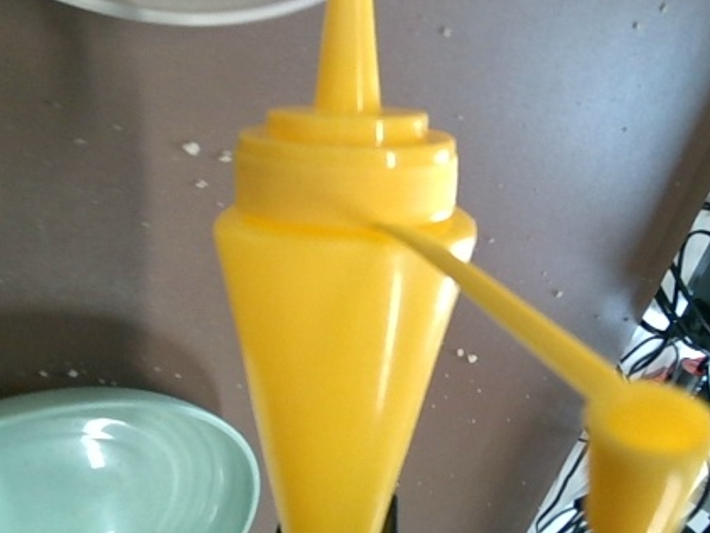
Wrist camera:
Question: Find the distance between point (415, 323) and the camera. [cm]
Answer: 10.5 centimetres

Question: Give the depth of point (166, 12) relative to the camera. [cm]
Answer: 17.0 centimetres

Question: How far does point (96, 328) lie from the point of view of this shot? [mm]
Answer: 241 millimetres

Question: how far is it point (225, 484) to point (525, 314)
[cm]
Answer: 26.5 centimetres

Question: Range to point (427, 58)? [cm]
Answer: 26.0 centimetres

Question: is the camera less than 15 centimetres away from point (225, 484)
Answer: no

